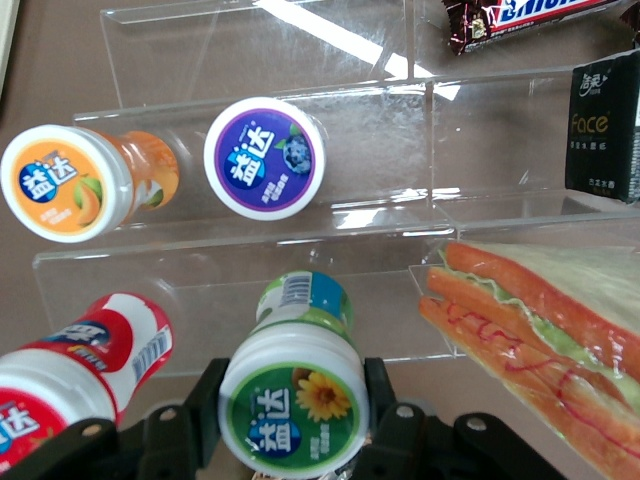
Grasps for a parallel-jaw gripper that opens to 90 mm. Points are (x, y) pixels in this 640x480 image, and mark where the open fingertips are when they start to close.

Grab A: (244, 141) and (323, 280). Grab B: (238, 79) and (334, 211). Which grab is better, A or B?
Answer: B

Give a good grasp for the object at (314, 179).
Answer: [[254, 81], [292, 229]]

